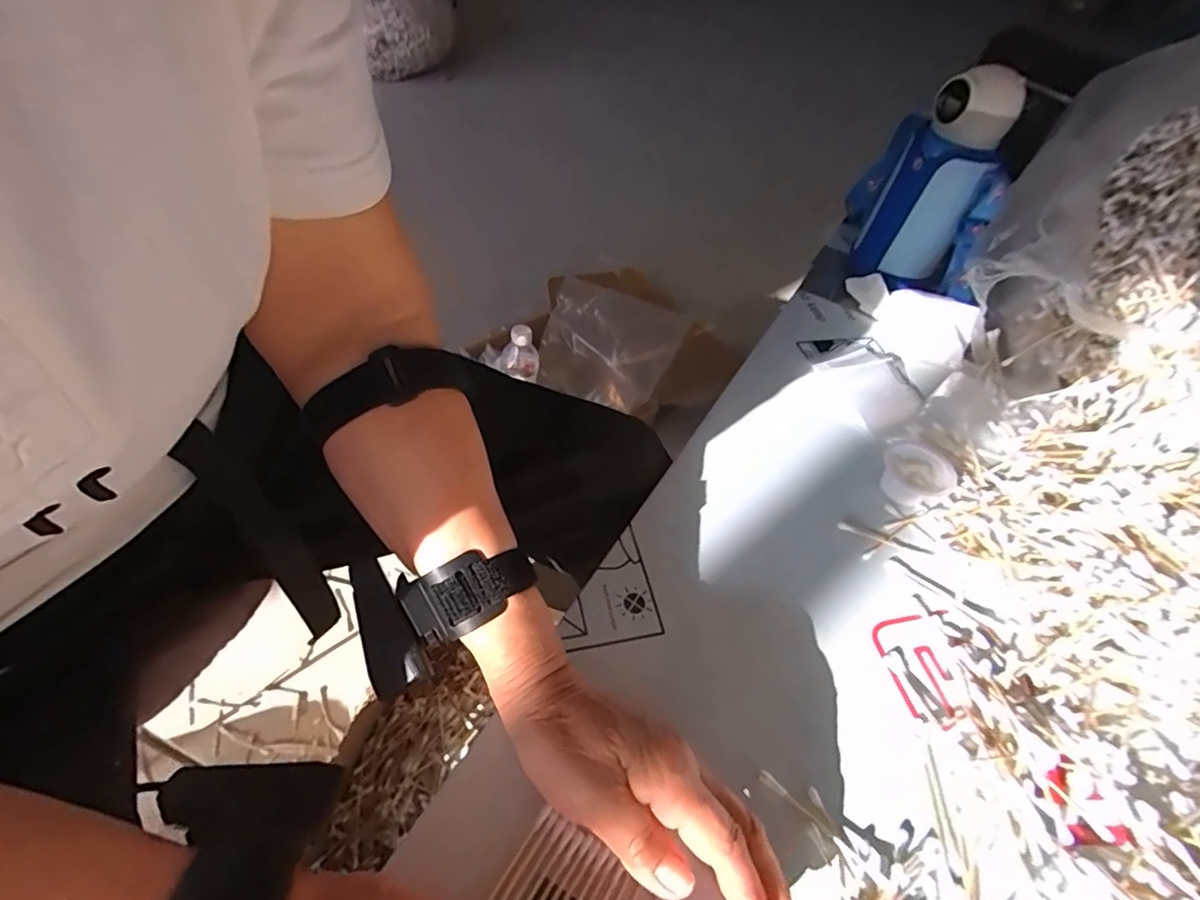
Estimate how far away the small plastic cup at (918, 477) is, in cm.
45.3
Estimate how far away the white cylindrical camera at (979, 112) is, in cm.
54.8
